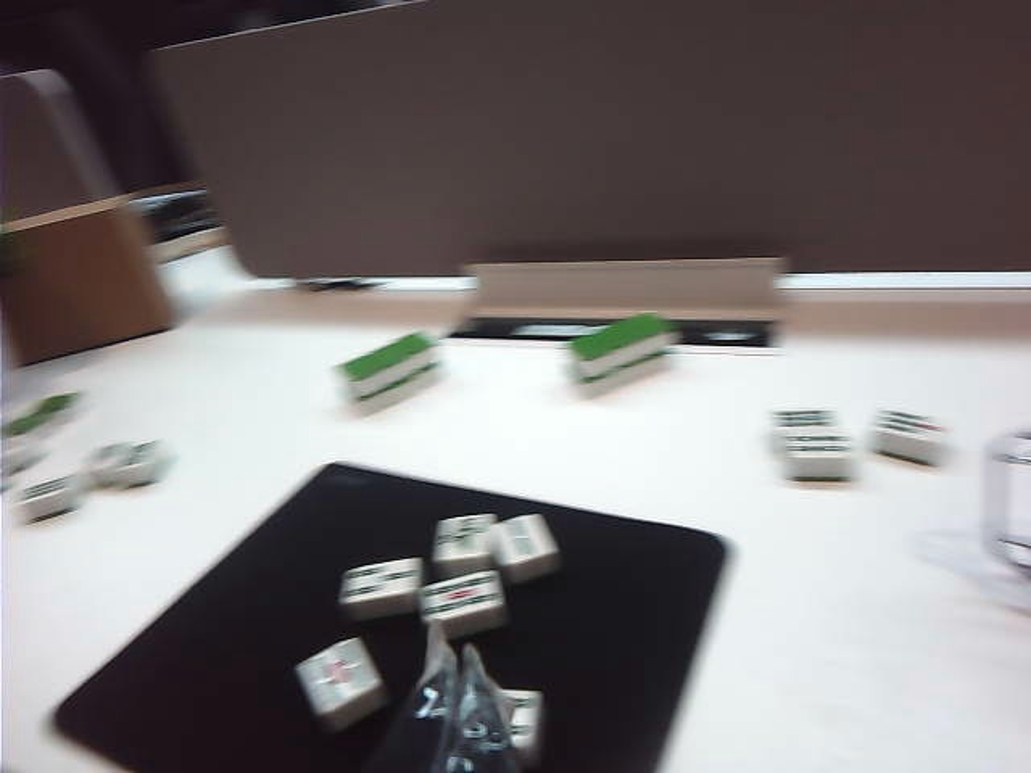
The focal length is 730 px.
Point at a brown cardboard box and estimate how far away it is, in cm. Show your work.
Location: (81, 289)
Endpoints: (61, 210), (94, 345)
Span in pixels = sqrt((94 - 61)^2 + (345 - 210)^2) = 139 px
Physical span ≈ 18.4 cm
Distance from the camera = focal length * physical span / span in pixels = 730 * 18.4 / 139 = 96.6 cm
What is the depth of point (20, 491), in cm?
71.0
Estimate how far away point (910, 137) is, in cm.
67.5
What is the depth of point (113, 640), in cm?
50.9
